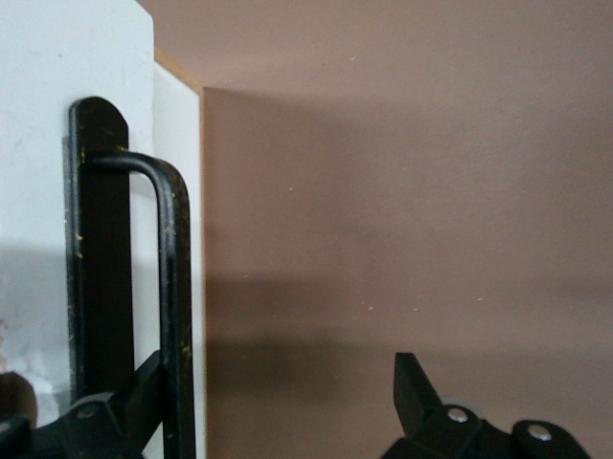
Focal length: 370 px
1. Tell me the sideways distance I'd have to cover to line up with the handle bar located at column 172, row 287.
left: 3.5 centimetres
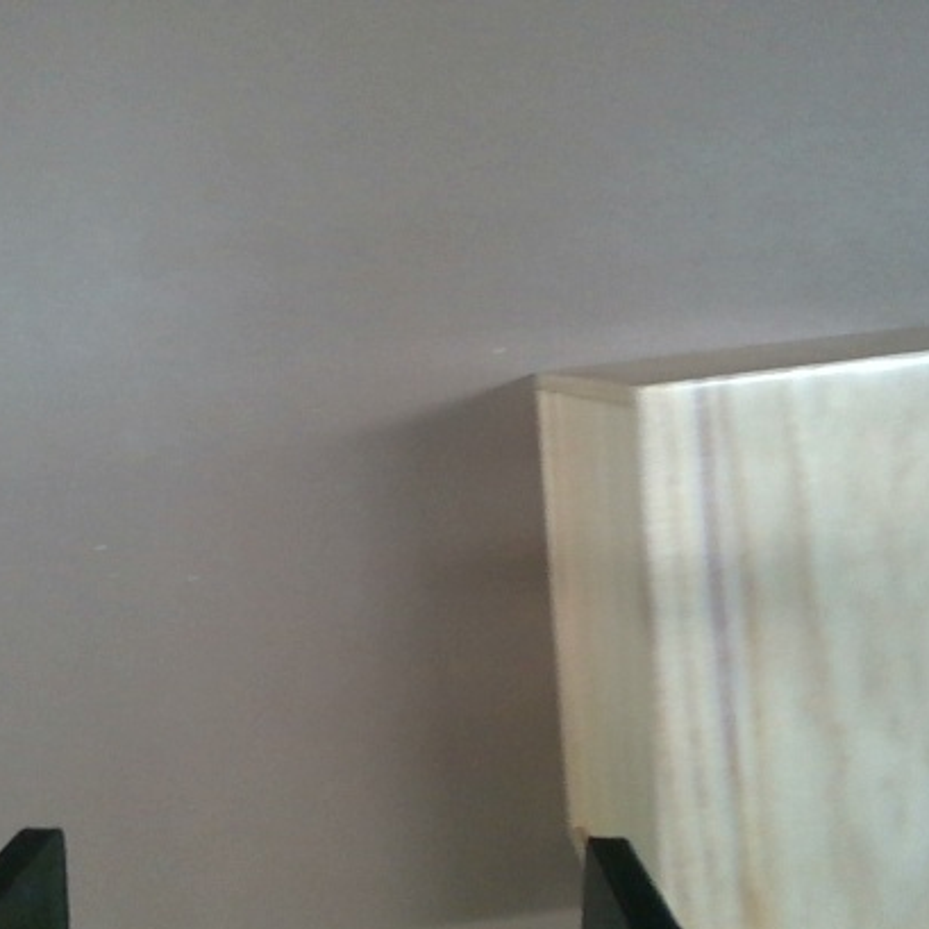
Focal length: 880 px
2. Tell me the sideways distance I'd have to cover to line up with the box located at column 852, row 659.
right: 23.6 centimetres
